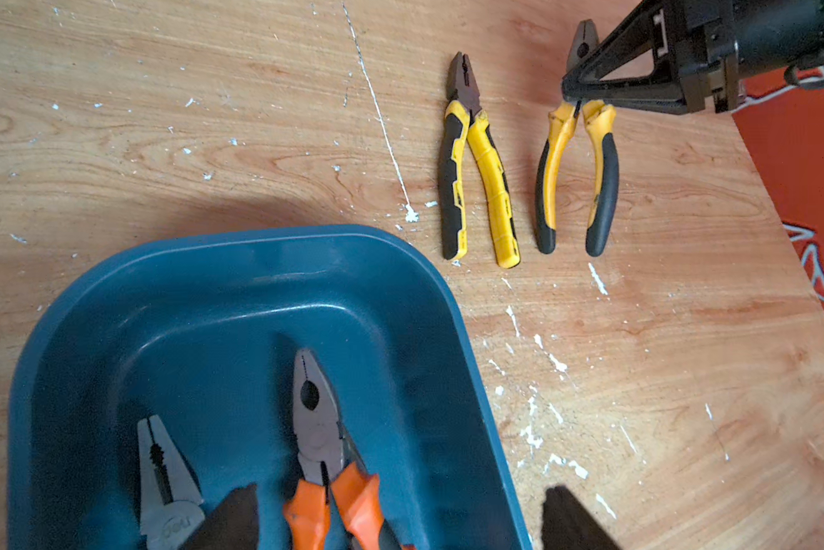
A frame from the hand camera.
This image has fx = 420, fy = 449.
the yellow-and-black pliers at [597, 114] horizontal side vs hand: right
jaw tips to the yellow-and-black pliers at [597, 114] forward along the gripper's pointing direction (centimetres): 26
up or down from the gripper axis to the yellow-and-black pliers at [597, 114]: up
